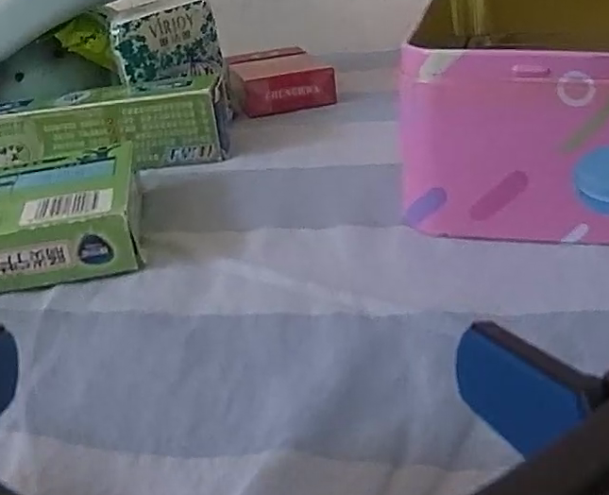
bedsheet visible? -> Yes
How far from the camera would you say pixel (313, 14) is? Report lengths in m. -> About 0.479 meters from the camera.
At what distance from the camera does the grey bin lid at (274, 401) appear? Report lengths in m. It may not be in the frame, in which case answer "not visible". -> not visible
I want the one farther from the camera, pixel (447, 303) or pixel (552, 455). -> pixel (447, 303)
